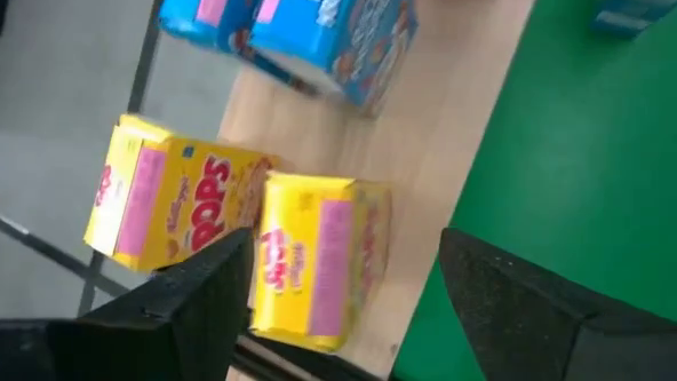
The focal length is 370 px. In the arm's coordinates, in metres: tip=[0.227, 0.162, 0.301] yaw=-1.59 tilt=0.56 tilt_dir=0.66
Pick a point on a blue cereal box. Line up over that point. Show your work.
Blue cereal box: pixel (335, 26)
Spot straight below the gripper: (414, 223)
Error right in the picture ≈ -0.015 m
Error up in the picture ≈ 0.085 m
Picture right, in the arm's axes = (cos(yaw), sin(yaw)) = (cos(-1.59), sin(-1.59)) = (-0.019, -1.000)
Picture up, in the arm's axes = (-sin(yaw), cos(yaw)) = (1.000, -0.019)
Move = error right × picture right + error up × picture up = -0.015 × (-0.019, -1.000) + 0.085 × (1.000, -0.019) = (0.085, 0.013) m
Goal = tip + move = (0.227, 0.162) + (0.085, 0.013) = (0.312, 0.175) m
Length of the move = √(0.085² + 0.013²) = 0.086 m
Lined up before moving (within 0.02 m)? 0.086 ≥ 0.02, so no
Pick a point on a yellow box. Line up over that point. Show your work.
Yellow box: pixel (180, 190)
Spot straight below the gripper: (414, 223)
Error right in the picture ≈ -0.107 m
Error up in the picture ≈ 0.020 m
Picture right, in the arm's axes = (cos(yaw), sin(yaw)) = (cos(-1.59), sin(-1.59)) = (-0.019, -1.000)
Picture up, in the arm's axes = (-sin(yaw), cos(yaw)) = (1.000, -0.019)
Move = error right × picture right + error up × picture up = -0.107 × (-0.019, -1.000) + 0.020 × (1.000, -0.019) = (0.022, 0.107) m
Goal = tip + move = (0.227, 0.162) + (0.022, 0.107) = (0.249, 0.269) m
Length of the move = √(0.022² + 0.107²) = 0.109 m
Lined up before moving (within 0.02 m)? 0.109 ≥ 0.02, so no
